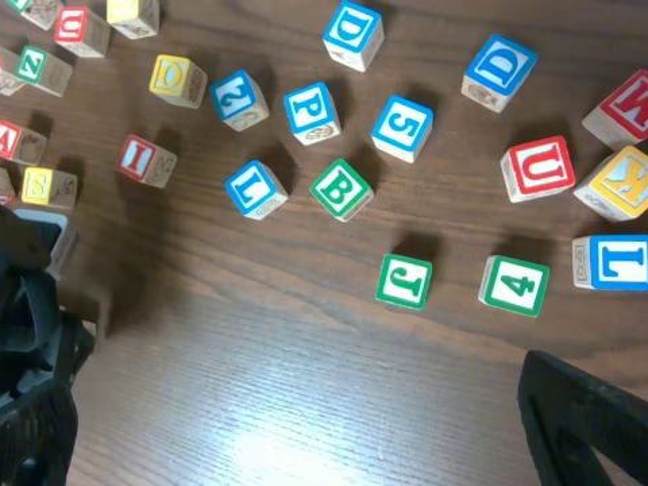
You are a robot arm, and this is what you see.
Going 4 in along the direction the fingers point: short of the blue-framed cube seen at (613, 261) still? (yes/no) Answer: yes
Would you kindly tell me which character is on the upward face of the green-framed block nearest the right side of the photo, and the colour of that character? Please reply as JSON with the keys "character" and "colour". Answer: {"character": "4", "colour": "green"}
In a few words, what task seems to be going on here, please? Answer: Picking up or sorting toy blocks
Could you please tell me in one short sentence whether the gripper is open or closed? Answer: The gripper is open.
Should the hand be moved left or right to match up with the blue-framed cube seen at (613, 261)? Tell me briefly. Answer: Easy: right.
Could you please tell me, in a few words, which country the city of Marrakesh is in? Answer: Morocco
